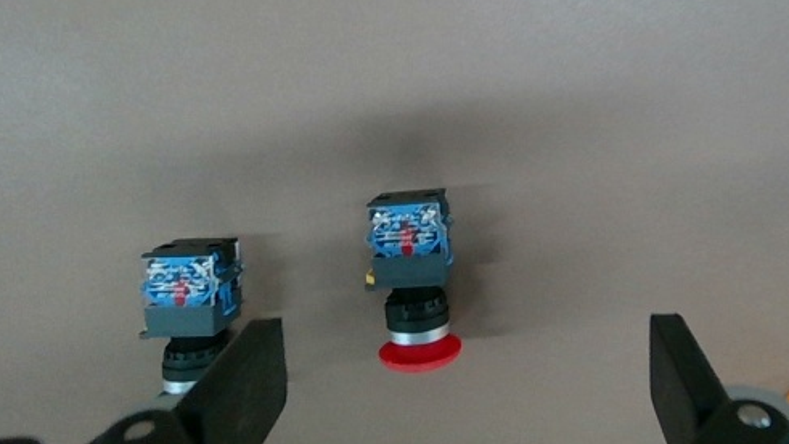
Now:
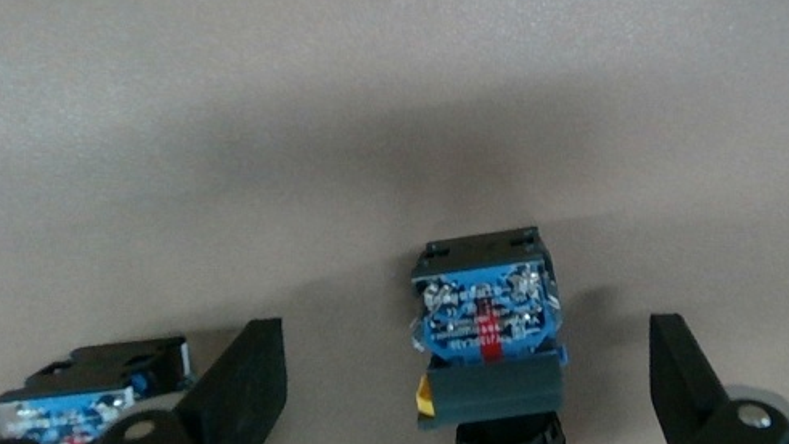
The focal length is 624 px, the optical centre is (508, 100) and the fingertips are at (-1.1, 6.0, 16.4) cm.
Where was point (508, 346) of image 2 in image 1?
[416, 248]
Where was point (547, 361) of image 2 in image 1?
[437, 258]
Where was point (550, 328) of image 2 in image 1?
[439, 240]
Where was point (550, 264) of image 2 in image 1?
[447, 206]
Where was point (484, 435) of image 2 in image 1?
[400, 295]
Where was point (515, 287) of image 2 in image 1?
[422, 216]
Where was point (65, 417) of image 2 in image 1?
[176, 268]
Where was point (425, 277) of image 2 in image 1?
[374, 207]
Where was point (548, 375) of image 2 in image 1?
[437, 266]
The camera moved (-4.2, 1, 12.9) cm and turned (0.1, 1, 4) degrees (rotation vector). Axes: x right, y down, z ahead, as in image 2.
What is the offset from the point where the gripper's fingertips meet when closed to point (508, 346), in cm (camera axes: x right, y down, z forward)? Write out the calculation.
In image 1: (416, 248)
Lens distortion: small
Corrected for the turn = (416, 248) rotated by (-0.1, -1, -4) degrees = (415, 256)
Parallax in x = 415 - 508 = -93 px
Pixels from centre = 415 - 508 = -93 px
Depth = (focal length * move right - pixels from centre * move ahead) / parallax = (624 * (-4.2) - (-93) * 12.9) / (-93) = (-2620.8 - (-1199.7)) / (-93) = -1421.1 / (-93) = 15.3 cm
Right of the camera = (x - centre x) * depth / focal length = (508 - 508) * 15.3 / 624 = 0.0 cm
Down from the camera = (y - centre y) * depth / focal length = (346 - 100) * 15.3 / 624 = 6.0 cm
Offset = (right, down, depth) - fingertips = (0.0, 6.0, 15.3) - (-1.1, 6.0, 16.4) = (1.1, 0.0, -1.1) cm
Is that point where the fingertips would close? yes
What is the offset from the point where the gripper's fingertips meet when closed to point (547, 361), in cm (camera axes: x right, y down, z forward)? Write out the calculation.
In image 1: (437, 258)
Lens distortion: small
Corrected for the turn = (437, 258) rotated by (-0.1, -1, -4) degrees = (437, 264)
Parallax in x = 437 - 547 = -110 px
Pixels from centre = 437 - 508 = -71 px
Depth = (focal length * move right - pixels from centre * move ahead) / parallax = (624 * (-4.2) - (-71) * 12.9) / (-110) = (-2620.8 - (-915.9)) / (-110) = -1704.9 / (-110) = 15.5 cm
Right of the camera = (x - centre x) * depth / focal length = (547 - 508) * 15.5 / 624 = 1.0 cm
Down from the camera = (y - centre y) * depth / focal length = (361 - 100) * 15.5 / 624 = 6.5 cm
Offset = (right, down, depth) - fingertips = (1.0, 6.5, 15.5) - (-1.1, 6.0, 16.4) = (2.1, 0.5, -0.9) cm
Is that point where the fingertips would close? maybe
